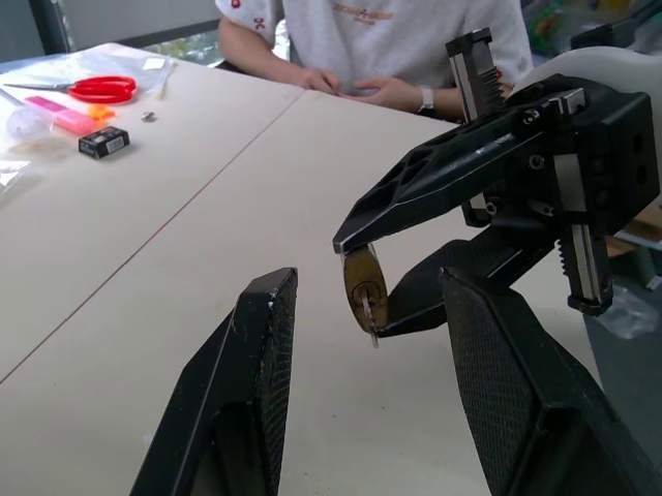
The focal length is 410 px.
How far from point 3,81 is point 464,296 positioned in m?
0.628

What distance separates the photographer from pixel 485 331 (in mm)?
75

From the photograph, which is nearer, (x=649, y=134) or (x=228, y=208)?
(x=649, y=134)

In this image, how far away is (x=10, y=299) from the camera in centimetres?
27.1

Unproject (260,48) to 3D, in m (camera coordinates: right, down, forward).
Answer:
(-0.136, -0.389, 0.770)

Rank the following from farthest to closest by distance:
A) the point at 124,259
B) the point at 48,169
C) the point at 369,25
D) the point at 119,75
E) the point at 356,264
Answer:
the point at 369,25, the point at 119,75, the point at 48,169, the point at 124,259, the point at 356,264

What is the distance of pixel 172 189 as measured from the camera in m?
0.391

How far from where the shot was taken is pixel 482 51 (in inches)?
5.24

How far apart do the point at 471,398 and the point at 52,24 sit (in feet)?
2.851

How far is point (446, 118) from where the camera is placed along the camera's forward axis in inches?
29.60

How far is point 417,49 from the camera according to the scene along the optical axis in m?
0.743

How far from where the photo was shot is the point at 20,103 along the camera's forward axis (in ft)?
1.351

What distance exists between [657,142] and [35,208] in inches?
16.38

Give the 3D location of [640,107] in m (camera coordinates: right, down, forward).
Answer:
(0.088, -0.041, 0.113)

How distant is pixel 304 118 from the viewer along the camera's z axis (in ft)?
1.811

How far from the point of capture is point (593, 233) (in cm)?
12.2

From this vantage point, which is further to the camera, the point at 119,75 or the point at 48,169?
the point at 119,75

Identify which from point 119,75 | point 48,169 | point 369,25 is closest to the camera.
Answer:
point 48,169

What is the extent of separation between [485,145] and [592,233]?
0.044 m

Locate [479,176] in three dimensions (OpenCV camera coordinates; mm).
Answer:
(40, -20, 110)

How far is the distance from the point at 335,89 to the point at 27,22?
51.5cm

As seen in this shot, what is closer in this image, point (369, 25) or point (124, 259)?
point (124, 259)

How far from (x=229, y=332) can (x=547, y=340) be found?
2.12 inches
